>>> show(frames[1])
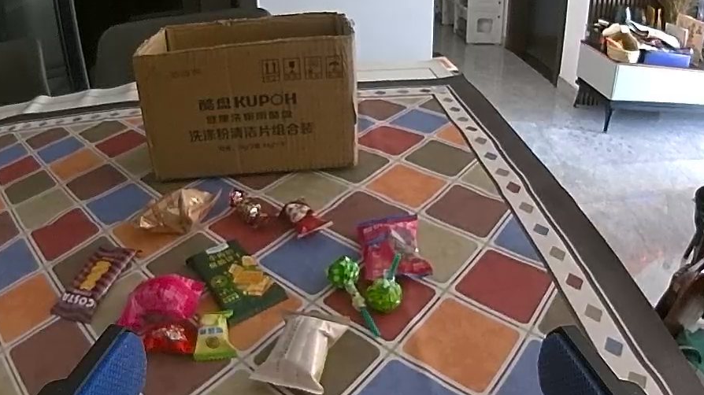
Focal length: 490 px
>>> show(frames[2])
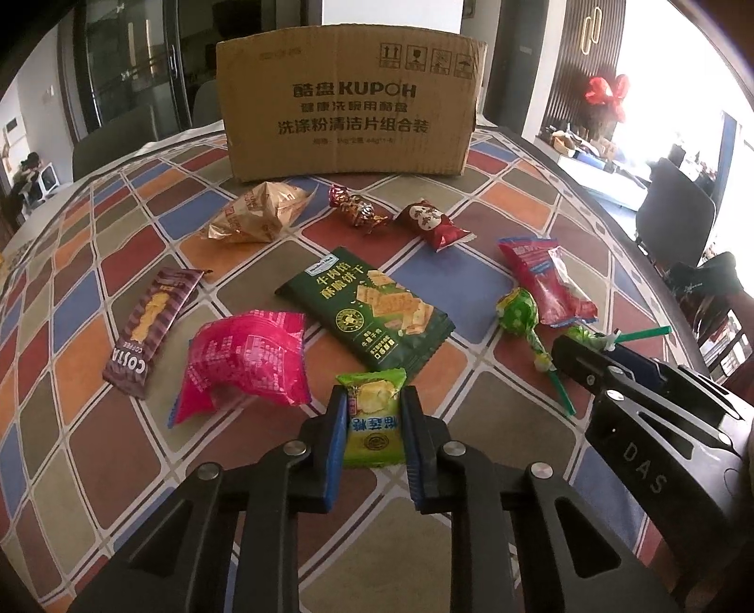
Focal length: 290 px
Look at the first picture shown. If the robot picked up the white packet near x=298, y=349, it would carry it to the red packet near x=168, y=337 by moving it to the left in the frame.
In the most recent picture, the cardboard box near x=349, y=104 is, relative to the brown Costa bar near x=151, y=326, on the right.
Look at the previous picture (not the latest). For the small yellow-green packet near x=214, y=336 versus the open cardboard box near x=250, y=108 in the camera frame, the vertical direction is down.
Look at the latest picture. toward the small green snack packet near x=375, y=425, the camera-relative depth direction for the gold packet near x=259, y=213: closer
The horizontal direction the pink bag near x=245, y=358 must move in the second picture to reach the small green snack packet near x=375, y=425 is right.
